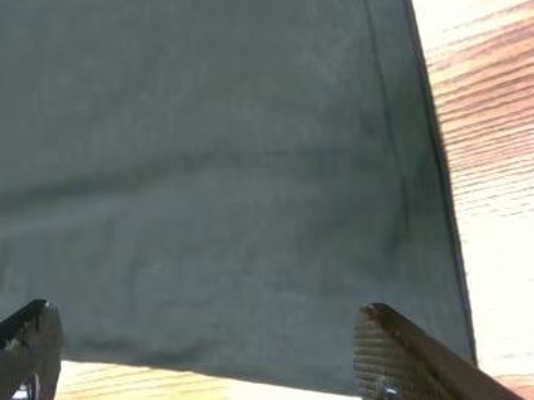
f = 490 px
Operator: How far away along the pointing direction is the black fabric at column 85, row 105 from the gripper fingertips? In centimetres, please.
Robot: 21.4 centimetres
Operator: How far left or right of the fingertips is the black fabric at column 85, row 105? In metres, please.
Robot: left 0.077 metres
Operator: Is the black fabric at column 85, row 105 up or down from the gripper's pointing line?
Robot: down
